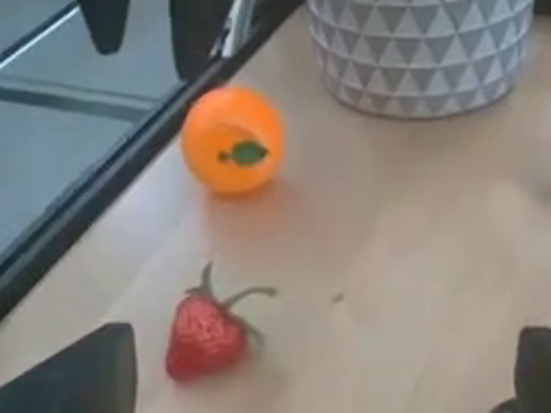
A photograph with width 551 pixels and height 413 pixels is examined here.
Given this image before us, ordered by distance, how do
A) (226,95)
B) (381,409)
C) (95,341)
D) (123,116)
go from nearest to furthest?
(95,341) → (381,409) → (226,95) → (123,116)

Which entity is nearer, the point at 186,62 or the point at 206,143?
the point at 186,62

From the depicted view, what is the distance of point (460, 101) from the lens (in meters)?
0.41

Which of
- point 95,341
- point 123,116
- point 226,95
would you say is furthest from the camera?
point 123,116

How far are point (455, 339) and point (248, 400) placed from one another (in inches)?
3.50

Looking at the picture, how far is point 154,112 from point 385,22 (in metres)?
0.16

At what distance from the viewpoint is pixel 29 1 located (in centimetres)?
318.0

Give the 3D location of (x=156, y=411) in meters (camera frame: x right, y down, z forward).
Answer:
(-0.048, 0.083, 0.279)

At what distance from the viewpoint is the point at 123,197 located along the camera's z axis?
399mm

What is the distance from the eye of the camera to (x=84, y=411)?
0.08 metres

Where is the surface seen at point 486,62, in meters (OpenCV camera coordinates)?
(0.117, -0.080, 0.399)

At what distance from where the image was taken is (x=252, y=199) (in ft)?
1.25

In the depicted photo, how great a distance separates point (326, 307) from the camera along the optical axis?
0.31m

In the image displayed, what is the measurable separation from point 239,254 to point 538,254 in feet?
0.46

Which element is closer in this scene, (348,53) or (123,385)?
(123,385)

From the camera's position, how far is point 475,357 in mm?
281

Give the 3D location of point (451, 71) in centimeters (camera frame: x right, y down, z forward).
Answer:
(9.7, -7.4, 39.7)

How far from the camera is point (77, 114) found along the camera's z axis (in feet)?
7.61

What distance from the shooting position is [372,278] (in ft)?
1.06

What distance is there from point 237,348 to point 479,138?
0.656ft

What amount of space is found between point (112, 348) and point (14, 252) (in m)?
0.29
